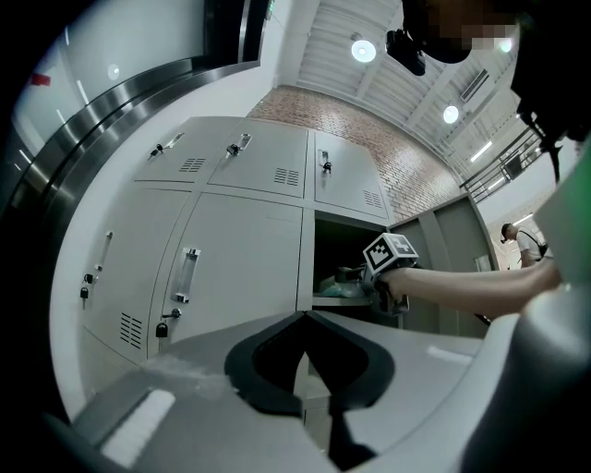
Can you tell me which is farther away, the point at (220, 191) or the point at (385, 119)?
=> The point at (385, 119).
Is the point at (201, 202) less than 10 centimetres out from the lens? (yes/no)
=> No.
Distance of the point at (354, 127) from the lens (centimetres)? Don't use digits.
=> One hundred sixty-two centimetres.
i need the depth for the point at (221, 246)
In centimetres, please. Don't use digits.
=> Twenty-six centimetres.
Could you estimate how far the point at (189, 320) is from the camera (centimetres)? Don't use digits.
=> Twenty centimetres.
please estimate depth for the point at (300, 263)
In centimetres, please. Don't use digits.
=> Twenty-nine centimetres.
